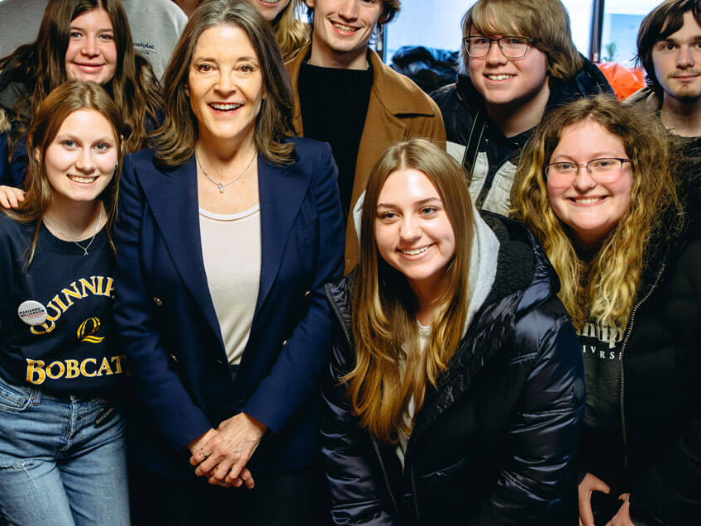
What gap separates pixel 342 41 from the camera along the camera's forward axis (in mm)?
2315

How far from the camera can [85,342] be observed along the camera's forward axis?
6.04 ft

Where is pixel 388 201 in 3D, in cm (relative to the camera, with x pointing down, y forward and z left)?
(-12, 172, -7)

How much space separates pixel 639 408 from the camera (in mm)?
1828

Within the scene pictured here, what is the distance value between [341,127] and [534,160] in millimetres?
621

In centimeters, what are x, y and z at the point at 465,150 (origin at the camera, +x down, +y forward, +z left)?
(-30, 235, -30)

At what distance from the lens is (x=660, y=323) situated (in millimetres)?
1791

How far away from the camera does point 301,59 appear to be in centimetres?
242

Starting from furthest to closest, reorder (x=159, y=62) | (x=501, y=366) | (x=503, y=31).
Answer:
(x=159, y=62) → (x=503, y=31) → (x=501, y=366)

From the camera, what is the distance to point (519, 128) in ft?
7.69

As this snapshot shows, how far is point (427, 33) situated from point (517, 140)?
6526 millimetres

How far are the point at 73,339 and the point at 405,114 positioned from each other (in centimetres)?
106

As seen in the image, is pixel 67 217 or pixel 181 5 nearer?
pixel 67 217

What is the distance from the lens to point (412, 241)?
5.56 feet

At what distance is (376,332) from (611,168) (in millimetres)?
579

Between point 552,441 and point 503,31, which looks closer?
point 552,441

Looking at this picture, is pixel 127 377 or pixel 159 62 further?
pixel 159 62

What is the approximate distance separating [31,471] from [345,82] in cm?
132

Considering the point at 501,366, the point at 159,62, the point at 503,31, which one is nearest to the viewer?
the point at 501,366

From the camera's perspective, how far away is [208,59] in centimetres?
182

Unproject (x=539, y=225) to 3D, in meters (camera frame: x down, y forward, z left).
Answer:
(-0.08, 1.89, -0.39)

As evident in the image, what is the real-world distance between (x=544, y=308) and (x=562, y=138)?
0.41 m

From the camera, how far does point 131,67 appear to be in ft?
7.21
